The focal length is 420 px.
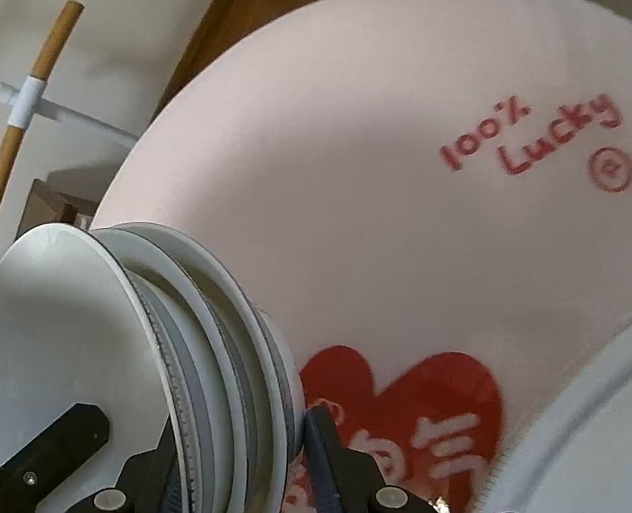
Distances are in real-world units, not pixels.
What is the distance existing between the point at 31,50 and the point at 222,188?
4.076 ft

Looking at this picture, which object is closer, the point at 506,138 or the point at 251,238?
the point at 506,138

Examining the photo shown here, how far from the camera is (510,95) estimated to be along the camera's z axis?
17.5 centimetres

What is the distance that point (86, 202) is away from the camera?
118.7 cm

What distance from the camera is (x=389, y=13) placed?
0.709 ft

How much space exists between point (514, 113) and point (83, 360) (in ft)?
0.68

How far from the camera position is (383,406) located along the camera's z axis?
181 millimetres

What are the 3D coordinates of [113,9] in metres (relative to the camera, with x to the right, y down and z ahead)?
(-0.632, -0.878, 1.120)

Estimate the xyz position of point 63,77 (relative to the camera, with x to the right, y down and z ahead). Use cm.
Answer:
(-79.0, -62.7, 110.1)

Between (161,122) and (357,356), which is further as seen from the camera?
(161,122)

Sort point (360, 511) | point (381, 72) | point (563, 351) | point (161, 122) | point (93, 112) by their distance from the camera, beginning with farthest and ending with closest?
1. point (93, 112)
2. point (161, 122)
3. point (381, 72)
4. point (563, 351)
5. point (360, 511)

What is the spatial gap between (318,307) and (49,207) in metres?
1.09

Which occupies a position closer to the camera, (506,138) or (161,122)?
(506,138)

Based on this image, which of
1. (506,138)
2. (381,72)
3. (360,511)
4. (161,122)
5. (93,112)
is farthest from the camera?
(93,112)

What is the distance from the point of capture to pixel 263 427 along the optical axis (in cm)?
9.7

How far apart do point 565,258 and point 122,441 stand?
189mm

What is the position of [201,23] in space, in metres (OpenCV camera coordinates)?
(-0.391, -0.913, 1.384)

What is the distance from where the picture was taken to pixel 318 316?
0.681 feet

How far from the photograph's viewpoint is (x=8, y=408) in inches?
4.20

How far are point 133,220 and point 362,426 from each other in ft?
0.76

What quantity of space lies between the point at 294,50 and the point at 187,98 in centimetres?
9.7

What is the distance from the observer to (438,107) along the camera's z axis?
7.63 inches

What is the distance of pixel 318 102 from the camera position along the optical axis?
23.2 centimetres
